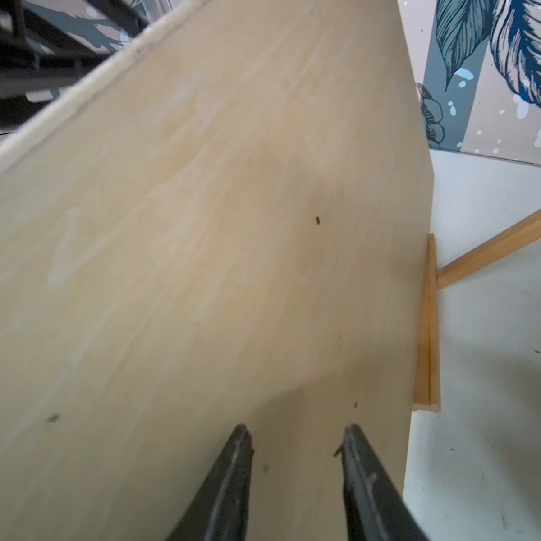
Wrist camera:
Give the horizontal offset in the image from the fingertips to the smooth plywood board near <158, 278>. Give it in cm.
left: 4 centimeters

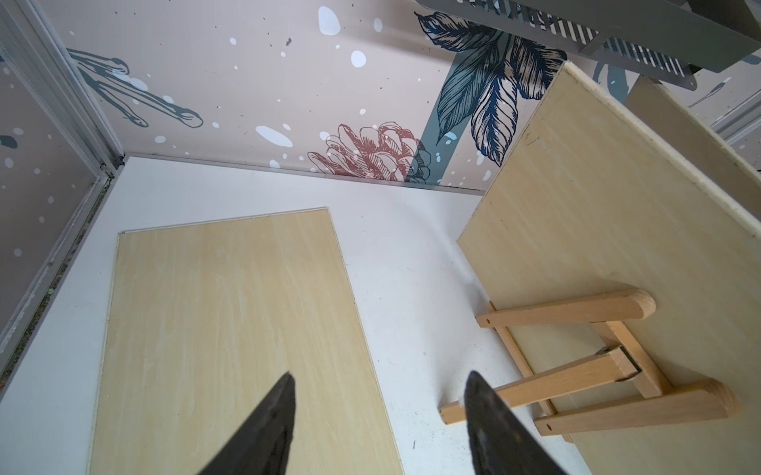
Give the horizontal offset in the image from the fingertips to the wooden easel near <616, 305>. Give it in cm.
right: 19 centimeters

